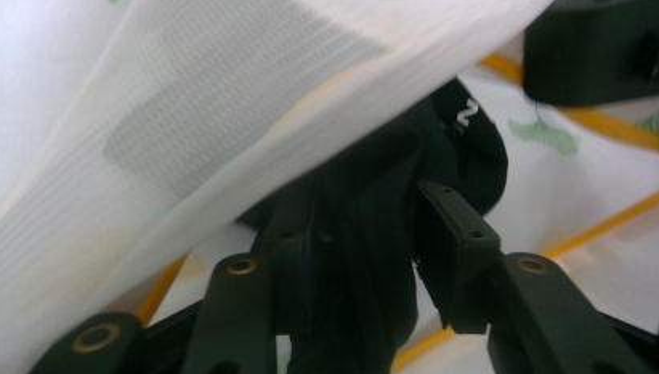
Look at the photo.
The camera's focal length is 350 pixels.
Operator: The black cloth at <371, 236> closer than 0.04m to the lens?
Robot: No.
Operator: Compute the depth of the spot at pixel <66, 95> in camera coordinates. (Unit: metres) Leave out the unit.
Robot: 0.140
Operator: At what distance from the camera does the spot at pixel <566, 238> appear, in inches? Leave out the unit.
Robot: 8.5
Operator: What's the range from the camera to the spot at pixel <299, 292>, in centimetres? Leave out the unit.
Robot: 7.1
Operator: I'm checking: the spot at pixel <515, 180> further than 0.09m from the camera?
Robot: Yes.
